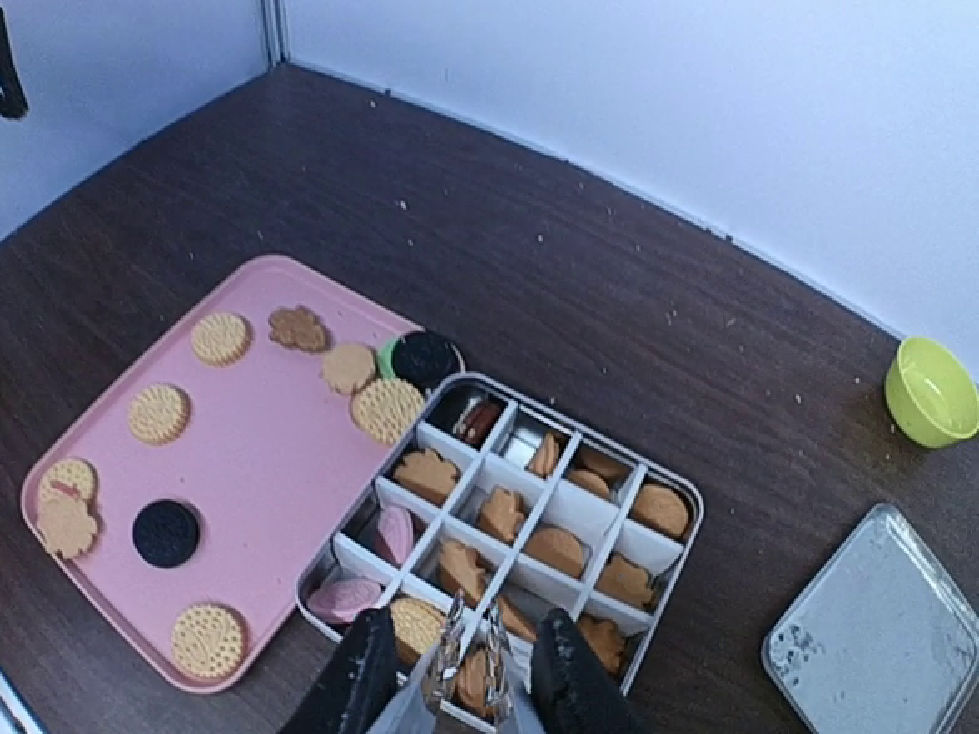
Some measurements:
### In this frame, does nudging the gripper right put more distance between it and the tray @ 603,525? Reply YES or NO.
NO.

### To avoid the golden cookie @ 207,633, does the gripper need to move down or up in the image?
Up.

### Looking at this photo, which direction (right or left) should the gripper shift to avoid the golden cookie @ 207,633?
Right.

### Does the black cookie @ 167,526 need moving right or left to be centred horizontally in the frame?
Right.

